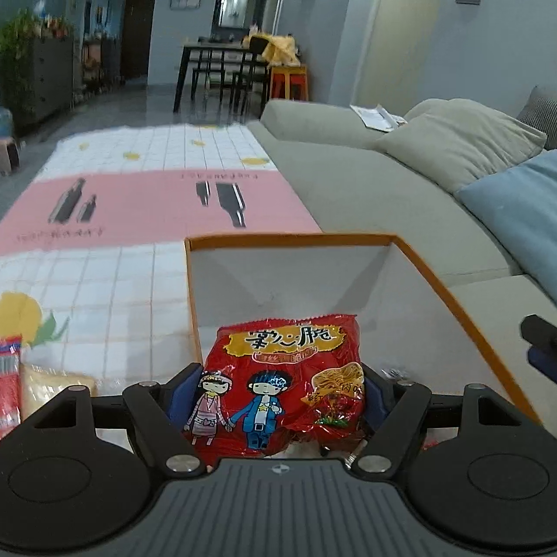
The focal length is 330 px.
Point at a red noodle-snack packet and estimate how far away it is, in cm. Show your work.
Location: (276, 381)
Opposite edges: (198, 398), (362, 371)
Size in the image = √((362 − 198)² + (398 − 371)²) = 166 px
Actual size ≈ 6.4 cm
Distance = focal length × actual size ÷ size in the image = 330 × 6.4 ÷ 166 = 12.7 cm
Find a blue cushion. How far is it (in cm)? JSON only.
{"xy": [555, 213], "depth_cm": 51.3}
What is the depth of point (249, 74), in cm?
282.3
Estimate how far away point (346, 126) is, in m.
1.06
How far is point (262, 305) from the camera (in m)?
0.33
